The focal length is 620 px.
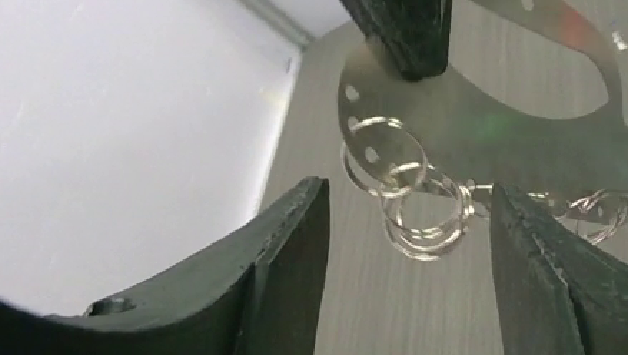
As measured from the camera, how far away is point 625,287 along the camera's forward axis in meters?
0.077

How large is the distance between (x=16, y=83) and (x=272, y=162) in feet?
1.151

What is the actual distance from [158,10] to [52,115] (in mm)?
234

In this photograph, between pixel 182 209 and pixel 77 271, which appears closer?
pixel 77 271

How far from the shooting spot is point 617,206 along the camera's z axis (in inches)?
8.51

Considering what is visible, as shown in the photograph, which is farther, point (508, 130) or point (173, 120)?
point (173, 120)

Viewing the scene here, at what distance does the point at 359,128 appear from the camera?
0.531 feet

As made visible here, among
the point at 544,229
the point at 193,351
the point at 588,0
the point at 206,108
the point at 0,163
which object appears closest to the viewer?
the point at 193,351

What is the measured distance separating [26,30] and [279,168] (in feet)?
1.207

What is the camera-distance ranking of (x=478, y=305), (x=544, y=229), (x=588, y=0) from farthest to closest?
1. (x=588, y=0)
2. (x=478, y=305)
3. (x=544, y=229)

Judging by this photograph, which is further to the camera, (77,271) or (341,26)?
(341,26)

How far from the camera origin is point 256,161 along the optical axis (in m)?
0.990

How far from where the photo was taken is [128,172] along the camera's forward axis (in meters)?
0.849

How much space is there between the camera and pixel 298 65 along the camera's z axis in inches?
42.45

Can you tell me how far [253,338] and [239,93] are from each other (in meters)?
0.934

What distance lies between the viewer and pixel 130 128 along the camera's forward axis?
0.865 m

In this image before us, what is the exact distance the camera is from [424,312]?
23.26 inches

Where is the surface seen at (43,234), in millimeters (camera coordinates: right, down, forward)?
(-300, 61, 763)

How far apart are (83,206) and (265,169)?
0.884 feet

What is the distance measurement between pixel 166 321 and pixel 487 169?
13.3cm

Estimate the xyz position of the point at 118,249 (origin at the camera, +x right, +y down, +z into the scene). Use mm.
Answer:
(-234, 86, 815)

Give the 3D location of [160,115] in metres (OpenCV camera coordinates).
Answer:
(-0.208, -0.088, 0.900)

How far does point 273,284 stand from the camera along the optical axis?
9.7 cm
